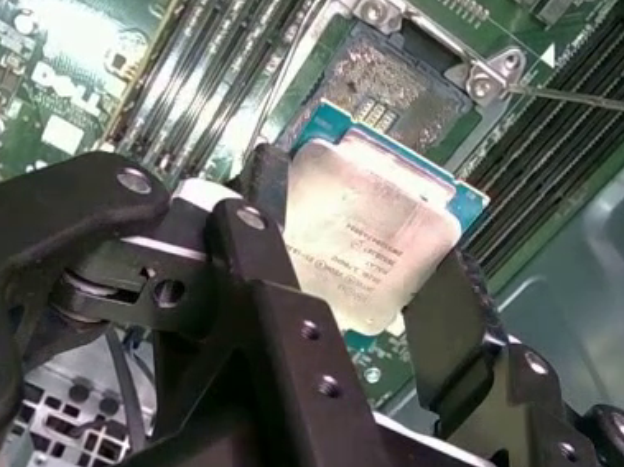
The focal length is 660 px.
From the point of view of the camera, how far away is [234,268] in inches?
3.91

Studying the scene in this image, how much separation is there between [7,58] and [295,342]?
7.99 inches

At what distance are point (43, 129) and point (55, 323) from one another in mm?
171

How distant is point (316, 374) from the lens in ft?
0.265

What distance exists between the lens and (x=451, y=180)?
0.152m

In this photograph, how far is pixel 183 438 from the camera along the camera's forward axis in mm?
74

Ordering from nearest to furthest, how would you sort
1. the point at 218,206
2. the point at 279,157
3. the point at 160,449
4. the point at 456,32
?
the point at 160,449
the point at 218,206
the point at 279,157
the point at 456,32

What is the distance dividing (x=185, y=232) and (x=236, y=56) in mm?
136

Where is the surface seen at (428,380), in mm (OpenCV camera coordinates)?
(25, 32, 141)

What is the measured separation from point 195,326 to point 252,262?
1.9 centimetres

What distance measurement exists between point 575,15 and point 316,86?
0.300 feet

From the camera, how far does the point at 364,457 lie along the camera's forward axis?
7.2 cm

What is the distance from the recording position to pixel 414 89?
0.239 m

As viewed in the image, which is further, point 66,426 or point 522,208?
point 66,426

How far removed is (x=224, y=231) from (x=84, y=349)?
9.60 inches

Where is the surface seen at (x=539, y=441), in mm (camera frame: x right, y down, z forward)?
(33, 31, 94)

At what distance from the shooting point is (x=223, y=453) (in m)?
0.072

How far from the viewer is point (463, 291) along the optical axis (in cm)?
14.5

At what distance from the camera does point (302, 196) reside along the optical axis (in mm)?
149

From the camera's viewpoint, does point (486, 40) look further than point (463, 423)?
Yes

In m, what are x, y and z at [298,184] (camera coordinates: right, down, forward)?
(-0.003, -0.011, 0.148)

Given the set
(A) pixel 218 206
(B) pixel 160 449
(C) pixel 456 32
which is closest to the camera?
(B) pixel 160 449
